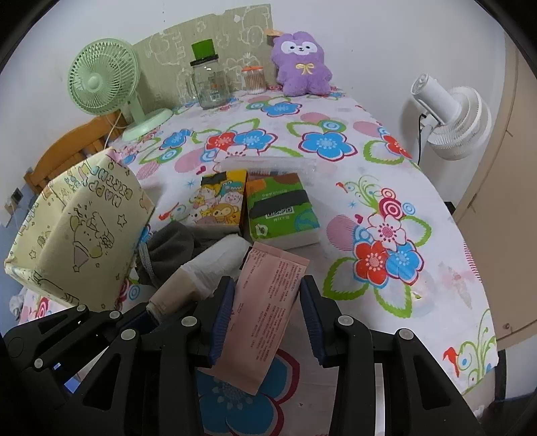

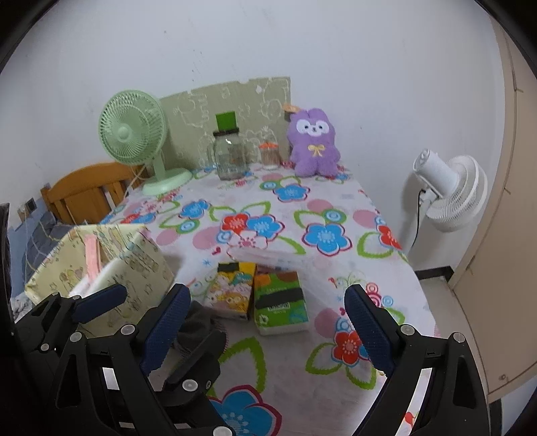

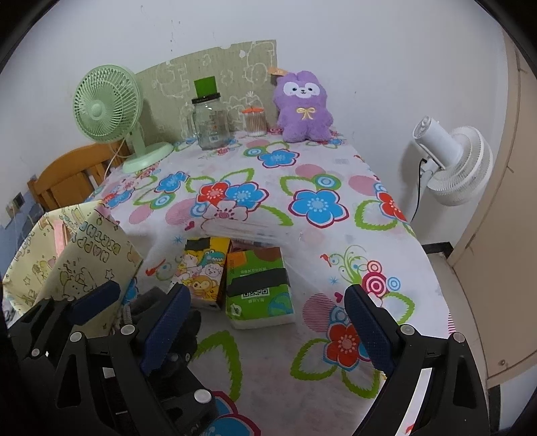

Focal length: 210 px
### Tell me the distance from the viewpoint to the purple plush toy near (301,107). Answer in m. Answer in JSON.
{"answer_m": 0.420}

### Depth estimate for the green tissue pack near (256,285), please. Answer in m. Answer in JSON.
{"answer_m": 0.170}

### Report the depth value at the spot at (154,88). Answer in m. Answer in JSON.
{"answer_m": 0.465}

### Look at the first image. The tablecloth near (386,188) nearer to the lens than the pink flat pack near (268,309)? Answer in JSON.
{"answer": false}

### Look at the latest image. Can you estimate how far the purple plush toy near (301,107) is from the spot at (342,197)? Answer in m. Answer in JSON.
{"answer_m": 0.276}

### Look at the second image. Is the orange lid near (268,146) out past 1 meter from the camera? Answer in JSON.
{"answer": false}

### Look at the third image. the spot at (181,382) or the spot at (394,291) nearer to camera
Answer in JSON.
{"answer": "spot at (181,382)"}

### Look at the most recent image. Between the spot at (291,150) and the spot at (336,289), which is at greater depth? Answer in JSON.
{"answer": "spot at (291,150)"}

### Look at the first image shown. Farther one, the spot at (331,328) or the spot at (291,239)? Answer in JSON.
{"answer": "spot at (291,239)"}

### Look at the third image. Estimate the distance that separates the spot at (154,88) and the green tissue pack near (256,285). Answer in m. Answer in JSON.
{"answer_m": 0.669}

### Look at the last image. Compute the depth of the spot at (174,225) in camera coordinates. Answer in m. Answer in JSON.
{"answer_m": 0.277}

